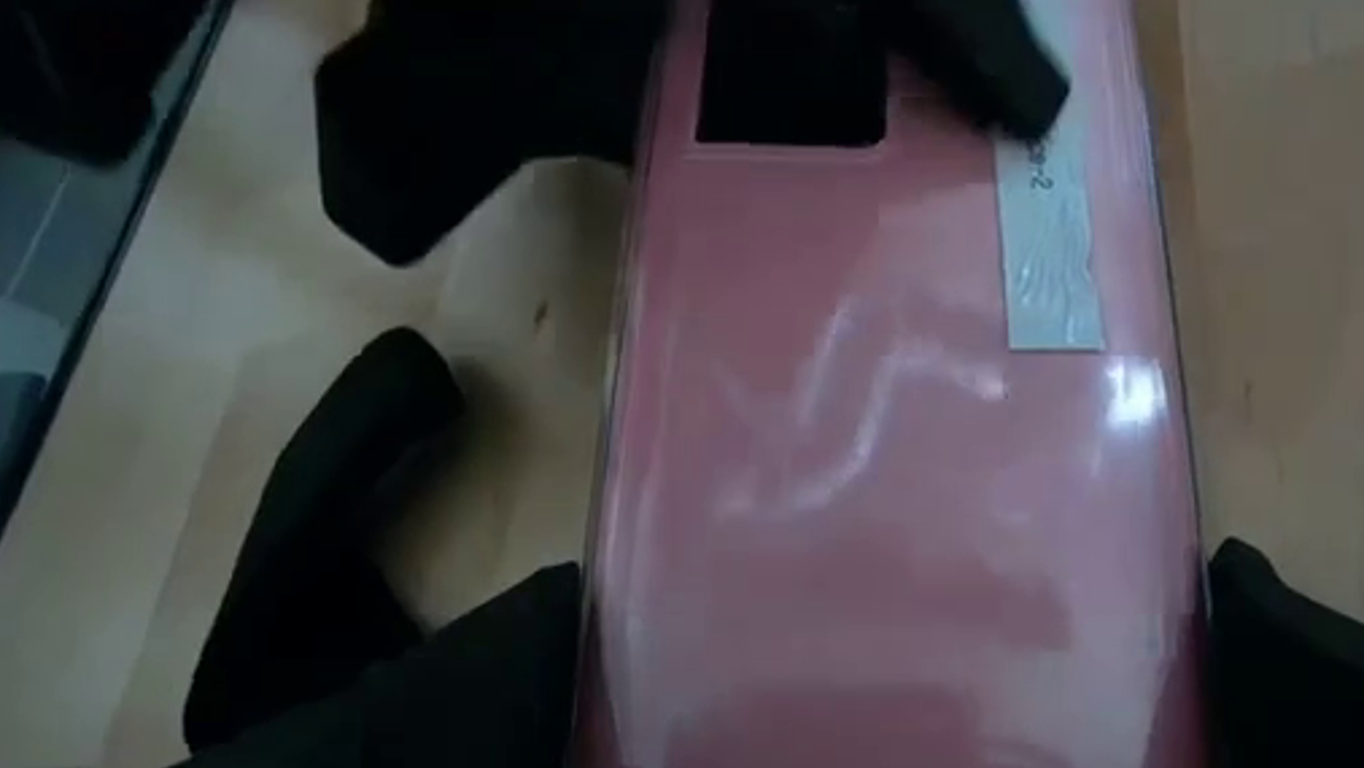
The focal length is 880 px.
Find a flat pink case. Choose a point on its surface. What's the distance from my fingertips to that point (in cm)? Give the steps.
Where the fingertips would meet: at (882, 605), depth ≈ 10.9 cm
Flat pink case: at (888, 507), depth ≈ 10.4 cm
Forward = object depth - fingertip depth = 10.4 - 10.9 = -0.5 cm
Right of the fingertips ≈ 0.0 cm
Down from the fingertips ≈ -1.2 cm
Total distance = √(forward² + right² + down²) = √((-0.5)² + 0.0² + (-1.2)²) = 1.3 cm
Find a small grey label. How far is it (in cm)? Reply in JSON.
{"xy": [1052, 251], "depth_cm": 11.6}
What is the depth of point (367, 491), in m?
0.19
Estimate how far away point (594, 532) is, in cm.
10.9
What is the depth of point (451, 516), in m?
0.19
